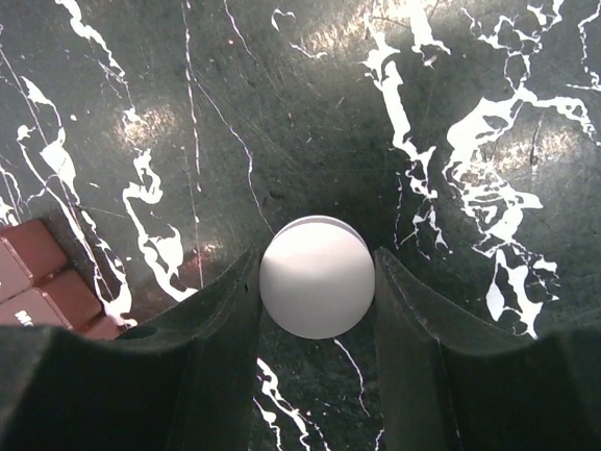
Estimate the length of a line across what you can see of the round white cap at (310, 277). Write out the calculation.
Physical size ≈ 3.4 cm
Edges: (259, 277), (374, 277)
Size in the image = 374 - 259 = 115 px
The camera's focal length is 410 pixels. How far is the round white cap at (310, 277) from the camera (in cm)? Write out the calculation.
Depth = focal length · physical size / size in the image = 410 · 3.4 / 115 = 12.1 cm
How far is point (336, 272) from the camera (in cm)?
12.2
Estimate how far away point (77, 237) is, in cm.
19.1
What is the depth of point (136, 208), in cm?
17.8
